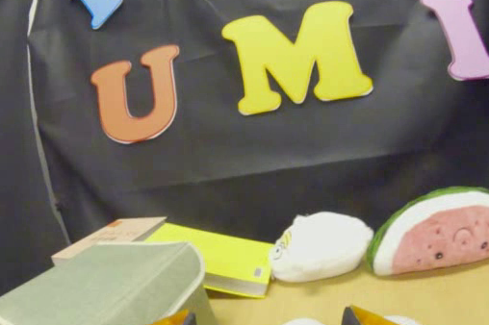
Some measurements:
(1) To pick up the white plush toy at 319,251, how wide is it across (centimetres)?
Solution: 18.7
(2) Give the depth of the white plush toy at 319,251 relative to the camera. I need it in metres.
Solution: 0.519
